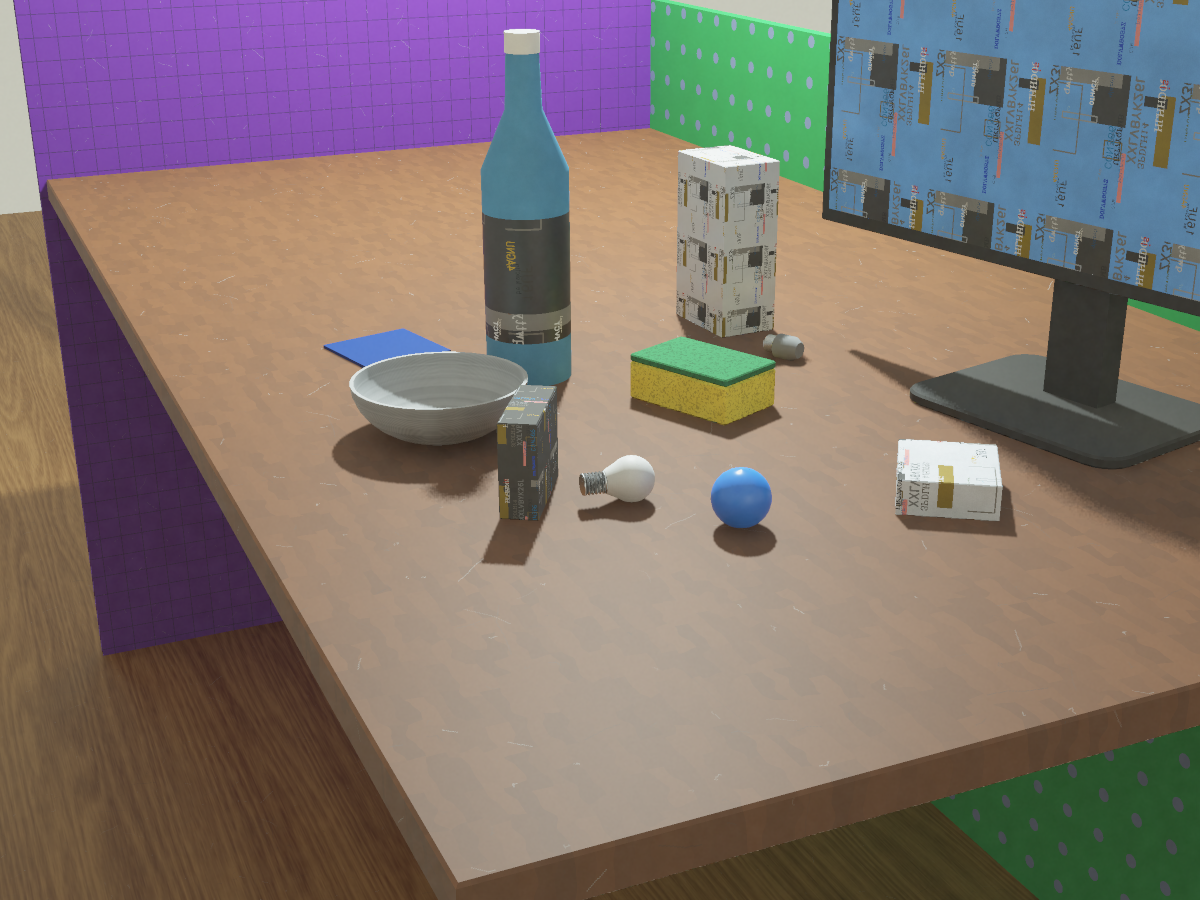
* **the ball at pixel (x=741, y=497) width, estimated (metres):** 0.04
* **the ball at pixel (x=741, y=497) distance from viewpoint (metres):** 1.09
* **distance the bulb at pixel (x=621, y=479) to the ball at pixel (x=741, y=497) (metres):** 0.10
* **the box at pixel (x=727, y=239) max extent (metres):** 0.18
